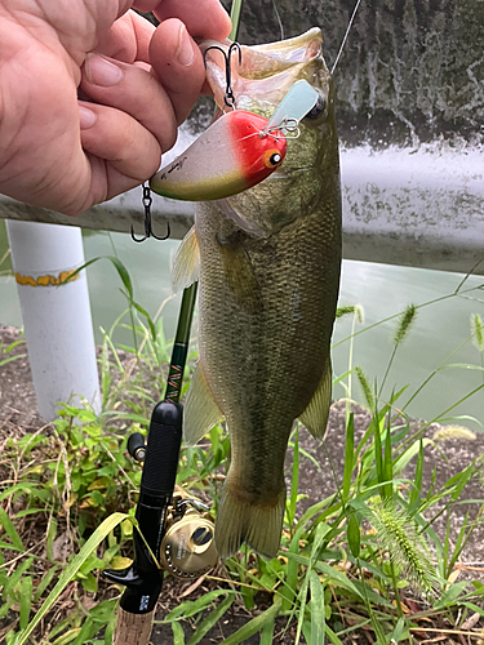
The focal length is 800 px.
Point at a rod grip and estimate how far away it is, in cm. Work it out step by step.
Position in the image: (163, 449)
Opposite edges: (155, 496), (169, 401)
Size in the image = √((169 - 155)² + (496 - 401)²) = 96 px
Real size ≈ 5.8 cm
Depth = focal length · real size / size in the image = 800 · 5.8 / 96 = 48.3 cm
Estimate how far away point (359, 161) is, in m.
0.493
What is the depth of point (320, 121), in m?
0.405
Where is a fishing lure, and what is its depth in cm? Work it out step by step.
Position in the image: (235, 151)
Opposite edges: (163, 195), (318, 98)
Size in the image = √((318 - 163)² + (195 - 98)²) = 183 px
Real size ≈ 7.9 cm
Depth = focal length · real size / size in the image = 800 · 7.9 / 183 = 34.5 cm
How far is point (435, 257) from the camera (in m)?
0.498
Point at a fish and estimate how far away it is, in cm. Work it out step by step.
Position in the image: (266, 294)
Opposite edges: (231, 554), (289, 39)
Size in the image = √((289 - 231)² + (554 - 39)²) = 518 px
Real size ≈ 27.4 cm
Depth = focal length · real size / size in the image = 800 · 27.4 / 518 = 42.3 cm
